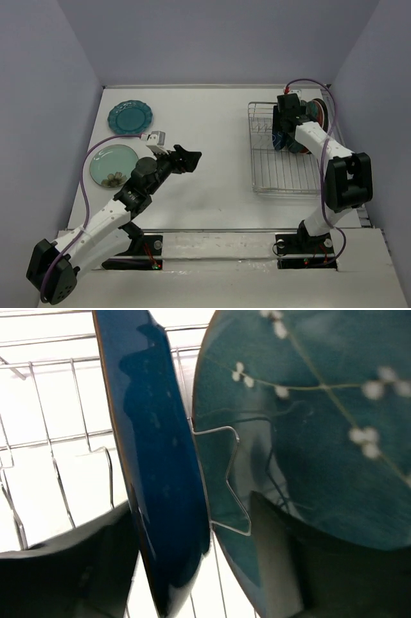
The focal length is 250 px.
The distance from the camera to pixel (218, 459) is 20.2 centimeters.
Between the bent tine at (226, 478) and pixel (282, 474), the one that lies farther from the camera is the bent tine at (226, 478).
Weighing pixel (253, 469) against the teal plate at (321, 438) for camera distance, the nearer is the teal plate at (321, 438).
In this photo, of pixel (81, 363) and pixel (379, 504), the one closer to the camera is pixel (379, 504).
